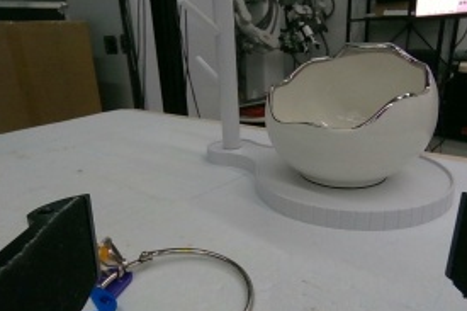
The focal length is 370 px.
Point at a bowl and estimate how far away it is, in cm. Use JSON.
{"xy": [350, 109], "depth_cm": 34.7}
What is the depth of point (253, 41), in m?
2.754
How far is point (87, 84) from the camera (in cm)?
191.7
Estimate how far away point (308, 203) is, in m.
0.273
